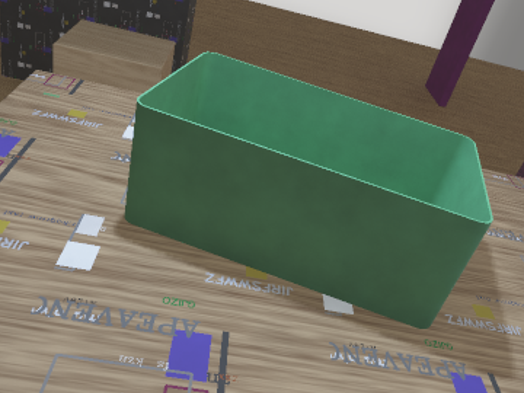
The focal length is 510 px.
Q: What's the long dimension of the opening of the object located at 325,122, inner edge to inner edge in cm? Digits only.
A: 32.3
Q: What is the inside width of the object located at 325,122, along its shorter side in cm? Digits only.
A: 18.5
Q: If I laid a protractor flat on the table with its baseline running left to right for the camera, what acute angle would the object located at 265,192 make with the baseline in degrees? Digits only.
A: 16
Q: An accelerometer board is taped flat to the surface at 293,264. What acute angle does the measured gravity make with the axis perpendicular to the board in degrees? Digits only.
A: 90
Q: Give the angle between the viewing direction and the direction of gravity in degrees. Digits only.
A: 57
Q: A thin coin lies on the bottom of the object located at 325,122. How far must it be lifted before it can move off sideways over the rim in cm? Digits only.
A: 12.8
